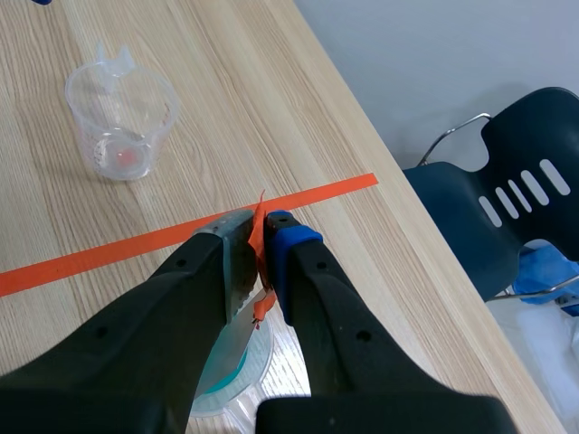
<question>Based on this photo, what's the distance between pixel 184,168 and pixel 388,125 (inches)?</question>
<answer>34.9 in.</answer>
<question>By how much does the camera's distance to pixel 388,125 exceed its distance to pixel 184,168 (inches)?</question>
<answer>29.0 in.</answer>
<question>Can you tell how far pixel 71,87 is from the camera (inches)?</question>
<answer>11.7 in.</answer>
